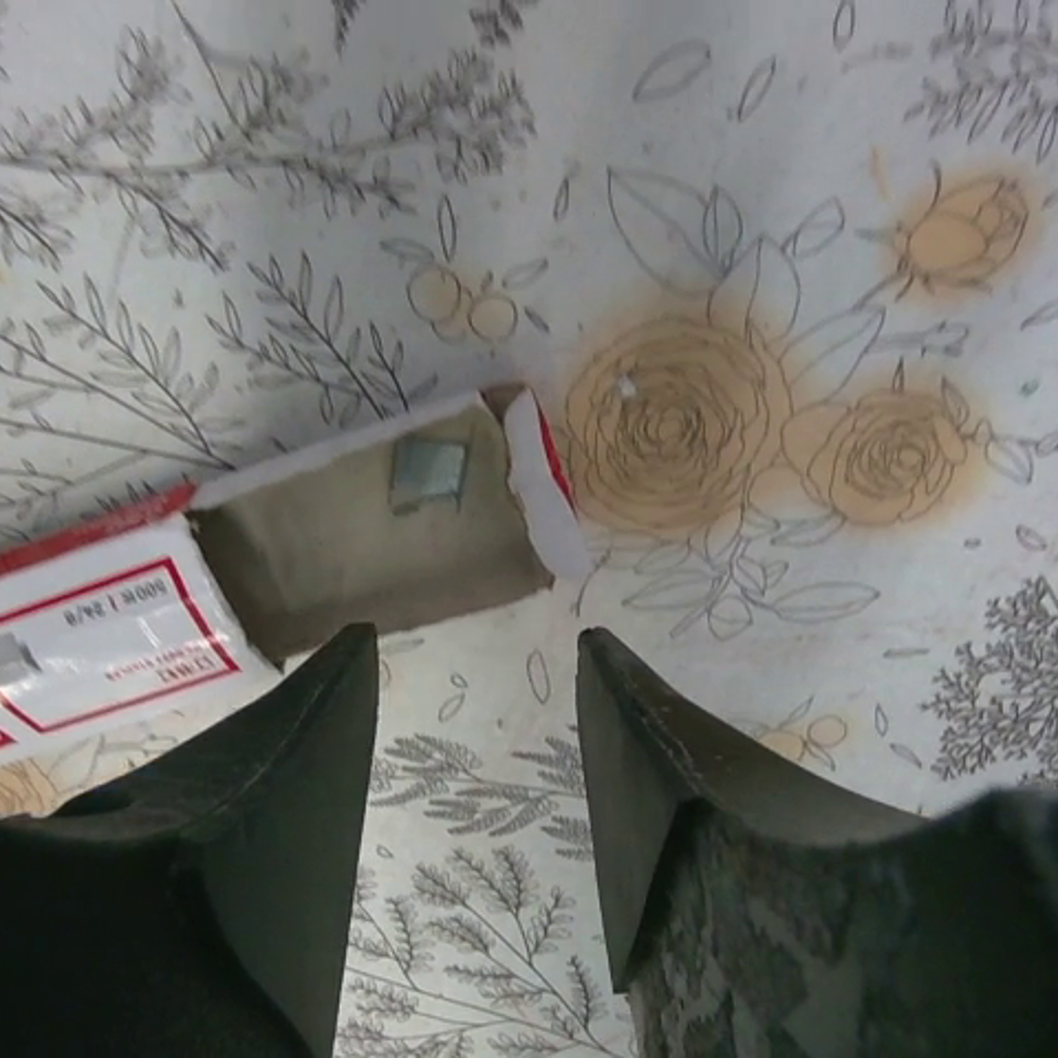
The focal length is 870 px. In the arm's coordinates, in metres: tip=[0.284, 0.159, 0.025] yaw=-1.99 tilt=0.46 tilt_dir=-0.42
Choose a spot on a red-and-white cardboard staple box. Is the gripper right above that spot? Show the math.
Red-and-white cardboard staple box: pixel (58, 640)
Spot straight below the gripper: (476, 613)
Error right in the image ≈ -0.073 m
Error up in the image ≈ 0.000 m
Image right, in the arm's axes = (cos(yaw), sin(yaw)) = (cos(-1.99), sin(-1.99)) = (-0.407, -0.913)
Image up, in the arm's axes = (-sin(yaw), cos(yaw)) = (0.913, -0.407)
Move = error right · image right + error up · image up = -0.073 · (-0.407, -0.913) + 0.000 · (0.913, -0.407) = (0.030, 0.067) m
New position = tip + move = (0.284, 0.159) + (0.030, 0.067) = (0.314, 0.226) m
Length of the move = √(0.030² + 0.067²) = 0.073 m
Lined up (within 0.02 m)? 0.073 ≥ 0.02, so no
